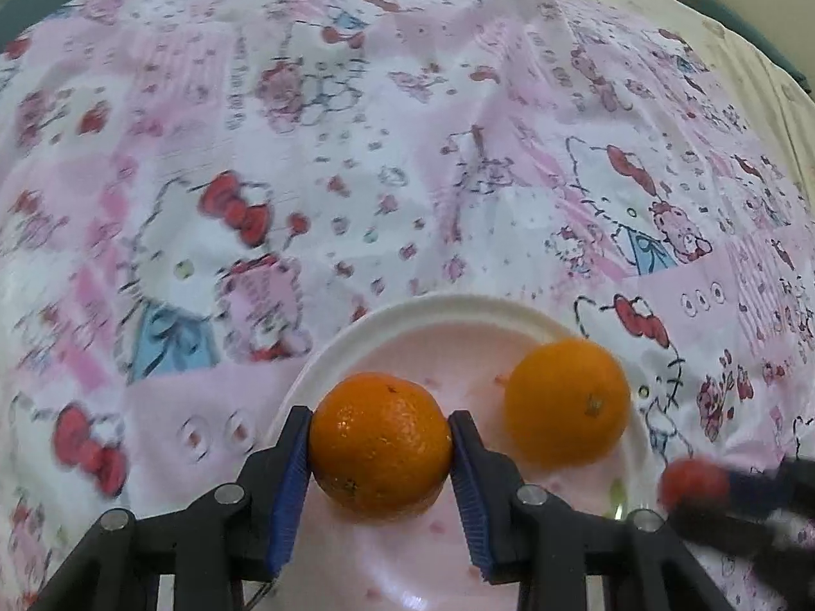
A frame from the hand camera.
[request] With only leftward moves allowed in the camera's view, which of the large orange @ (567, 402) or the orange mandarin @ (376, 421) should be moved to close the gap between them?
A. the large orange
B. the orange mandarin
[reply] A.
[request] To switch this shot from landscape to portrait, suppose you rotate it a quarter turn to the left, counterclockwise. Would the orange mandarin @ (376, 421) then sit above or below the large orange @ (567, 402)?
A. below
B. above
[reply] A.
